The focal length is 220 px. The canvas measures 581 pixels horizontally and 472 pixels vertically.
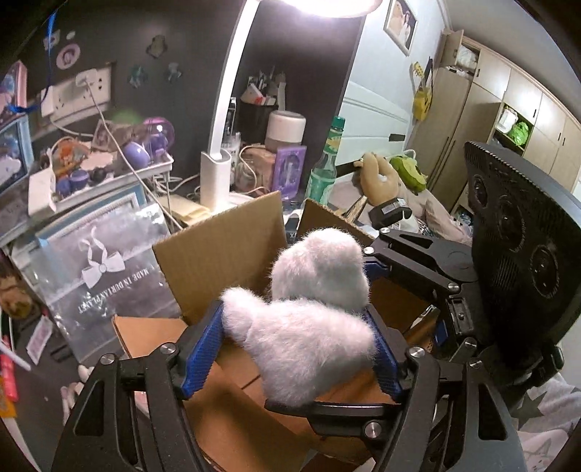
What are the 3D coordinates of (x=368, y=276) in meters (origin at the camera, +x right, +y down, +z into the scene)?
(0.050, 0.018, 0.135)

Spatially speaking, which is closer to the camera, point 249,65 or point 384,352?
point 384,352

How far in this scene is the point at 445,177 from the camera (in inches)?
79.47

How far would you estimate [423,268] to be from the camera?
118 mm

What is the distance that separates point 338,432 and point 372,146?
1189mm

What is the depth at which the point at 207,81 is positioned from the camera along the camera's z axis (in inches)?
15.00

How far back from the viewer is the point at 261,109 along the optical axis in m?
0.471

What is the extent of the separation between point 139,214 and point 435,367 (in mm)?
349

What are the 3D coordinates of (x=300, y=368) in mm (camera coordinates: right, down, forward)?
(4, 46, 76)

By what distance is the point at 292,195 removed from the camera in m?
0.568

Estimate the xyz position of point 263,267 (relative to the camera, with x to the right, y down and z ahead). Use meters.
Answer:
(-0.028, 0.022, 0.237)

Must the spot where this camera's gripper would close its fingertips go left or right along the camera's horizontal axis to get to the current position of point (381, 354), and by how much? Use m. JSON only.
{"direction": "right", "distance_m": 0.038}

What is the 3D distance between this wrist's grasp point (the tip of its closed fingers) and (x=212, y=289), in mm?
95

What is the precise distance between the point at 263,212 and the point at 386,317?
0.511ft

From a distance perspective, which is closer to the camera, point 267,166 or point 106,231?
point 106,231

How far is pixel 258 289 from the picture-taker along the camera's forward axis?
246 mm

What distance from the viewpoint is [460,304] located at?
91mm

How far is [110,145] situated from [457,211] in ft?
9.680

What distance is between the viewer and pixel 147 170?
263 millimetres

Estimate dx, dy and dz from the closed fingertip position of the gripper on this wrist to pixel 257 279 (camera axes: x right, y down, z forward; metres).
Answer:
(-0.034, -0.001, 0.107)

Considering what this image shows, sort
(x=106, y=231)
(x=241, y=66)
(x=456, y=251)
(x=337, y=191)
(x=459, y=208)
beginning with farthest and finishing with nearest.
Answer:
(x=459, y=208)
(x=337, y=191)
(x=241, y=66)
(x=106, y=231)
(x=456, y=251)

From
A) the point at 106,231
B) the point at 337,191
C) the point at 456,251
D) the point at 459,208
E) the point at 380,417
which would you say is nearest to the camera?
the point at 380,417

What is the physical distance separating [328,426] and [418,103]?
2447 mm

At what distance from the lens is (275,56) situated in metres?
0.426

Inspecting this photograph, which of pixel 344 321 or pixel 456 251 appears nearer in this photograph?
pixel 344 321

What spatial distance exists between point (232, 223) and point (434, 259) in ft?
0.524

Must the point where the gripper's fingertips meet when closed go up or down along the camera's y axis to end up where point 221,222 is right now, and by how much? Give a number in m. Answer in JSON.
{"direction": "up", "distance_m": 0.056}
